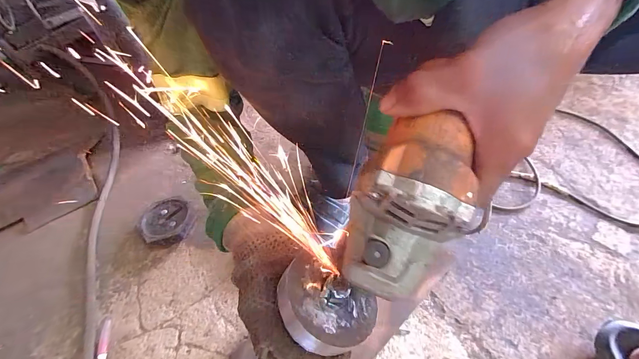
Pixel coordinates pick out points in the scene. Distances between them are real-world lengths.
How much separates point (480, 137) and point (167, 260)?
534mm

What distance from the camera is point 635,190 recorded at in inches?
21.16

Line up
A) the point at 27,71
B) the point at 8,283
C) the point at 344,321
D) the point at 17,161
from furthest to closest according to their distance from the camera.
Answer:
the point at 27,71 → the point at 17,161 → the point at 8,283 → the point at 344,321

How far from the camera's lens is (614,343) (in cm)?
36.6

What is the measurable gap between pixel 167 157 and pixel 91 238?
0.230 metres

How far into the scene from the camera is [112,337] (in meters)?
0.442

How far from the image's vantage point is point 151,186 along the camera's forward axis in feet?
2.173

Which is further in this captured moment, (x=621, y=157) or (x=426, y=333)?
(x=621, y=157)

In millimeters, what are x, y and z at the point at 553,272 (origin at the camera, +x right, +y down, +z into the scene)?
(368, 147, 459)

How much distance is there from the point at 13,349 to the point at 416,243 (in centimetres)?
62.4

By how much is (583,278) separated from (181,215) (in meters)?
0.689

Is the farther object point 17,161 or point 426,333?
point 17,161

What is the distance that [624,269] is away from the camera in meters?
0.451

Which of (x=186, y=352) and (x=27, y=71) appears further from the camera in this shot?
(x=27, y=71)

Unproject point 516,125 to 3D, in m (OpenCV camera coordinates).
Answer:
(0.114, -0.031, 0.168)

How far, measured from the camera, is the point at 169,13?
246 millimetres

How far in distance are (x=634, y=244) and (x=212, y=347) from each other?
0.686m

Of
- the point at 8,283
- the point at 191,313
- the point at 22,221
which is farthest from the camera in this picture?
the point at 22,221

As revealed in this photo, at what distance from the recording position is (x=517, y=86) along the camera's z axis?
0.531 feet

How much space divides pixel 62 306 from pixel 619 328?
820 millimetres

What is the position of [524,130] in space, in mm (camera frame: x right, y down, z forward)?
(119, -28, 169)

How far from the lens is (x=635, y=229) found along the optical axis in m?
0.493

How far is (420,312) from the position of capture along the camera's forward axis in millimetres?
435
